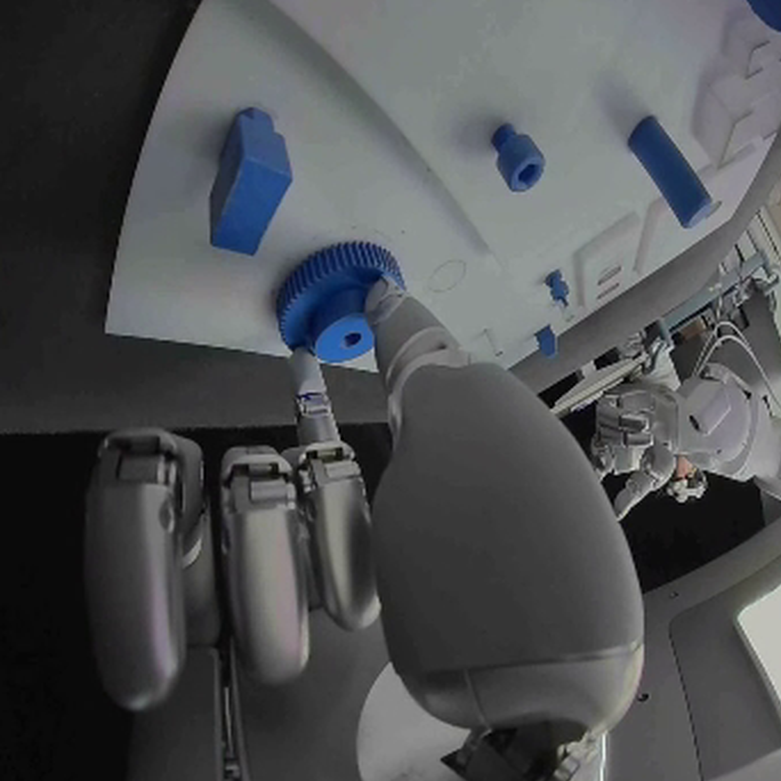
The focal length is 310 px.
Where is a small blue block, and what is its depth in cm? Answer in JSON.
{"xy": [252, 179], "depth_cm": 5.3}
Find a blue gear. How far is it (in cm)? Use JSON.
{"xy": [320, 304], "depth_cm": 12.3}
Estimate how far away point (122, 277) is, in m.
0.08
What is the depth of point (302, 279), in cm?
11.2
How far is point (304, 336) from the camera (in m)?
0.13
